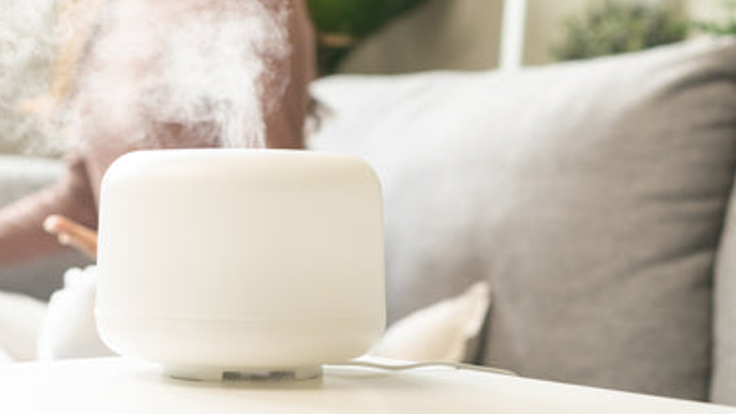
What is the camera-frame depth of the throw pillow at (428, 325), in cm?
164.9
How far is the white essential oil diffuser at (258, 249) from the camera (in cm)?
83.9
